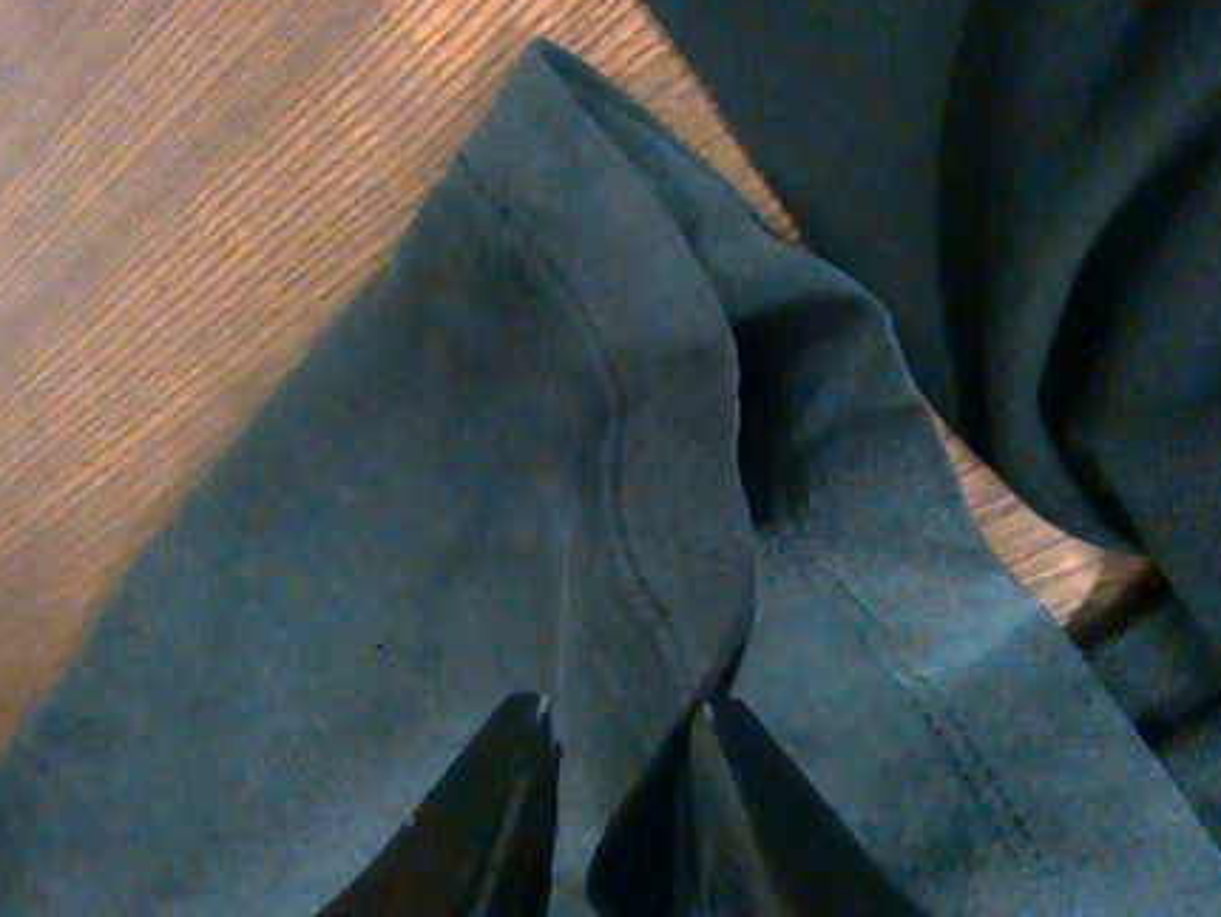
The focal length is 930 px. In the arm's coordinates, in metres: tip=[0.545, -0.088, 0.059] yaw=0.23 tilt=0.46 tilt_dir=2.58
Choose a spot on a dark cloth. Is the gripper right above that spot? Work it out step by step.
Dark cloth: at (1134, 123)
Going straight down, the gripper lands at: (730, 595)
Error right in the image ≈ 0.052 m
Error up in the image ≈ 0.069 m
Image right, in the arm's axes = (cos(yaw), sin(yaw)) = (cos(0.23), sin(0.23)) = (0.974, 0.228)
Image up, in the arm's axes = (-sin(yaw), cos(yaw)) = (-0.228, 0.974)
Move = error right × image right + error up × image up = 0.052 × (0.974, 0.228) + 0.069 × (-0.228, 0.974) = (0.035, 0.079) m
Target = tip + move = (0.545, -0.088) + (0.035, 0.079) = (0.580, -0.009) m
Length of the move = √(0.035² + 0.079²) = 0.086 m
Lined up (within 0.02 m)? 0.086 ≥ 0.02, so no
